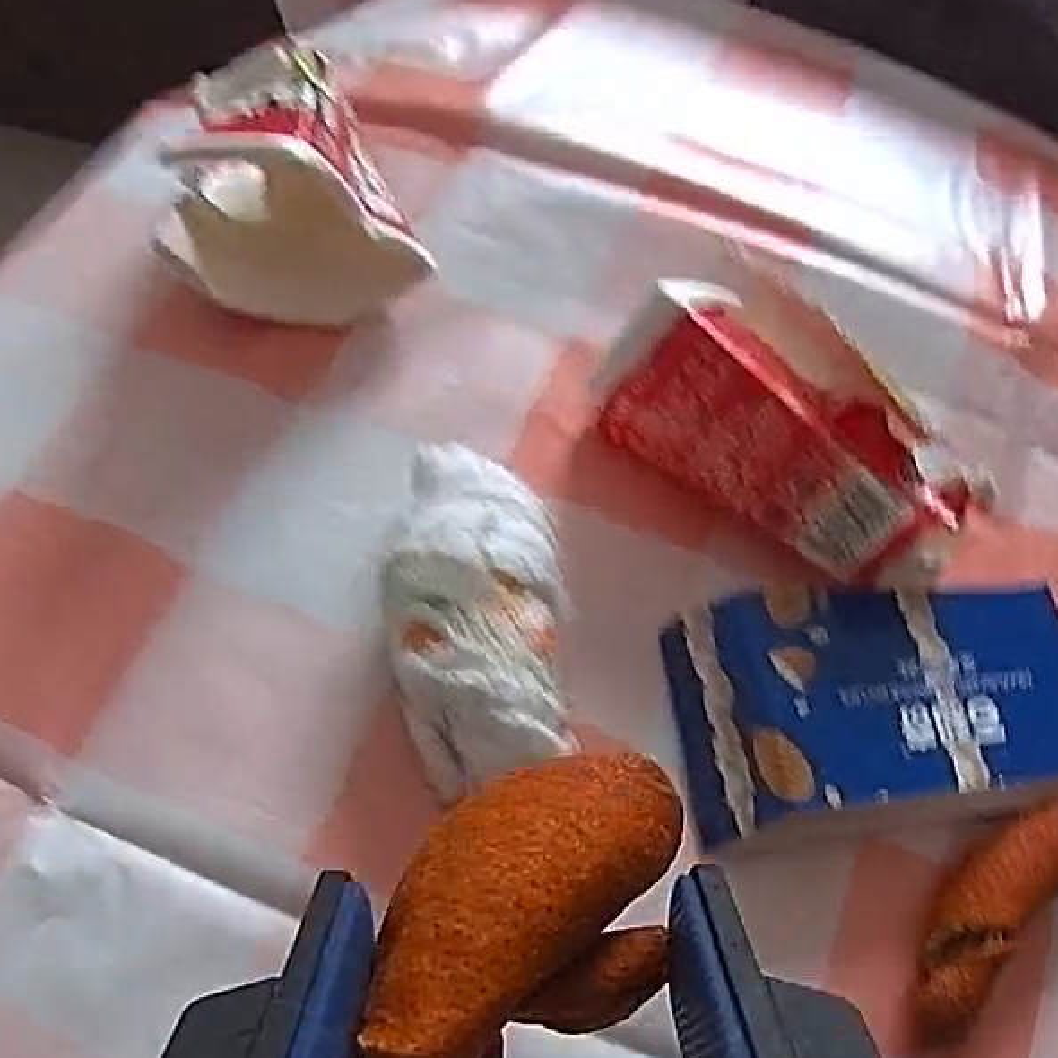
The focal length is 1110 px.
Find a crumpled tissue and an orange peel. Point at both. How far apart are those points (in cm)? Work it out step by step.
Crumpled tissue: at (483, 642), depth ≈ 22.7 cm
Orange peel: at (510, 911), depth ≈ 11.1 cm
Offset across the image ≈ 2.8 cm
Depth offset = 22.7 − 11.1 = 11.6 cm
Distance = √(offset across the image² + depth offset²) = √(2.8² + 11.6²) = 11.9 cm
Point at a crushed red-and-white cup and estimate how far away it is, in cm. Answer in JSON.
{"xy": [294, 212], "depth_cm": 27.6}
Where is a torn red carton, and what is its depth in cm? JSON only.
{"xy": [779, 427], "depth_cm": 25.4}
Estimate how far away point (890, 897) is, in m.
0.24
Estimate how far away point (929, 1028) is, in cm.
21.1
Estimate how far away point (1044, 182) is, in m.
0.40
